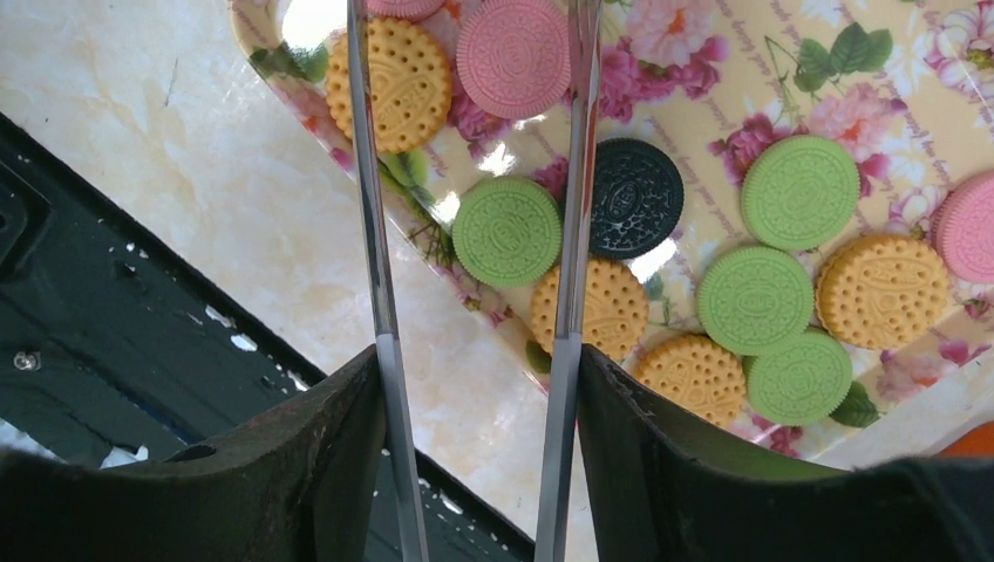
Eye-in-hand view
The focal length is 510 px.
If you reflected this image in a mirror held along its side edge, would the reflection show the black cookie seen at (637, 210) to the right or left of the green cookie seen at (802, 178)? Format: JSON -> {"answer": "right"}
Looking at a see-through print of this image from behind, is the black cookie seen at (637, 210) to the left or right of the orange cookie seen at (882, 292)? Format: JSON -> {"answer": "right"}
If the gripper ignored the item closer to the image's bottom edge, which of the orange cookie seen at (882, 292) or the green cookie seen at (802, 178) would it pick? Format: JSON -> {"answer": "the green cookie"}
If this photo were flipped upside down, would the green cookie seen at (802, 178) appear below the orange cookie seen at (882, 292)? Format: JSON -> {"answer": "yes"}
